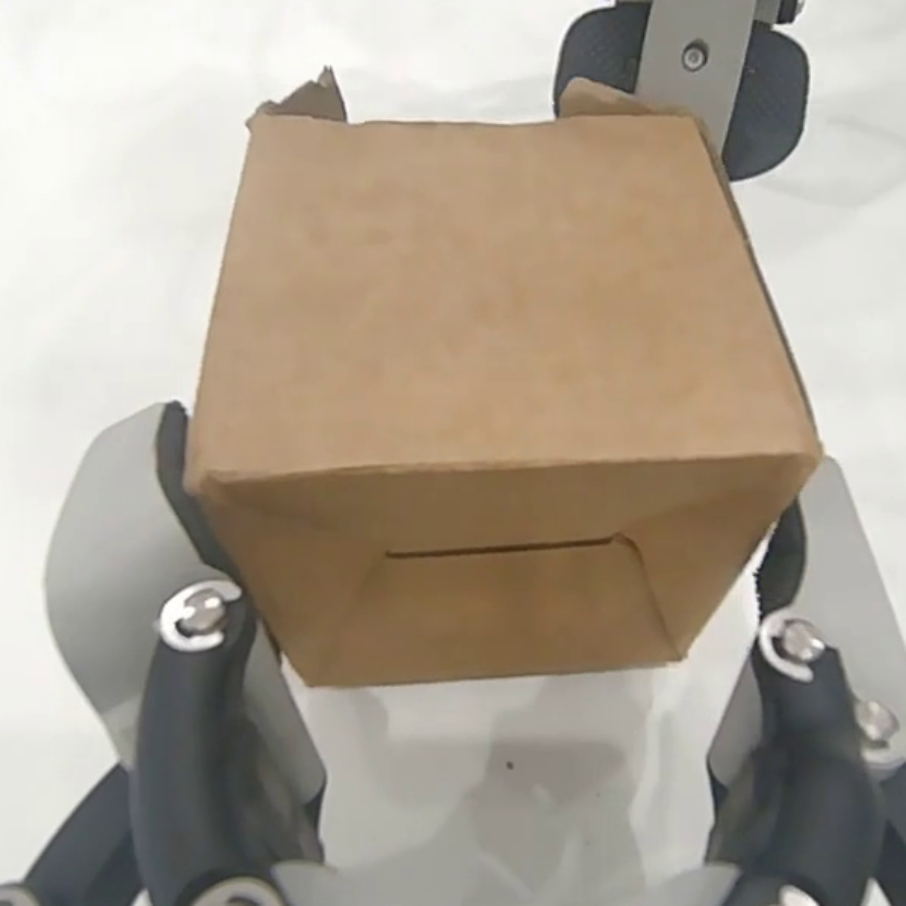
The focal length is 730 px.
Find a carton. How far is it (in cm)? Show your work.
Location: (498, 312)
Endpoints: (195, 403), (806, 397)
Apparent size = sqrt((806 - 195)^2 + (403 - 397)^2) = 611 px
Real size ≈ 8.0 cm
Distance = focal length * real size / apparent size = 730 * 8.0 / 611 = 9.6 cm
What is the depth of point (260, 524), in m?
0.09
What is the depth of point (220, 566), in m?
0.09
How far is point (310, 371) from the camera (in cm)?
9.5
